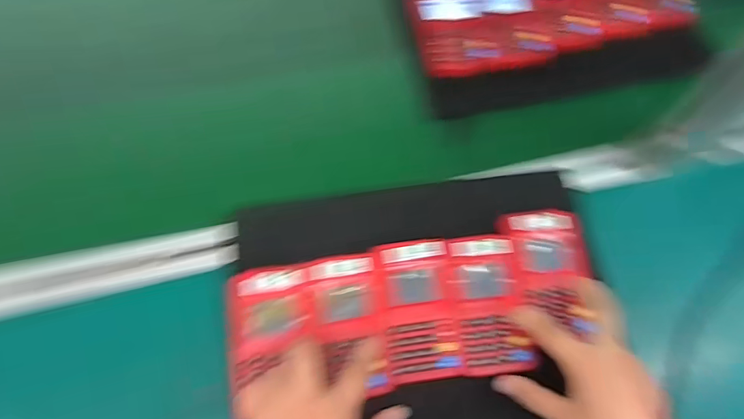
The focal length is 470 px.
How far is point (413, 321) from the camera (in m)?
0.402
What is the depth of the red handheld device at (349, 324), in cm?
40.3
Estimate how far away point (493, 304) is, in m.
0.409
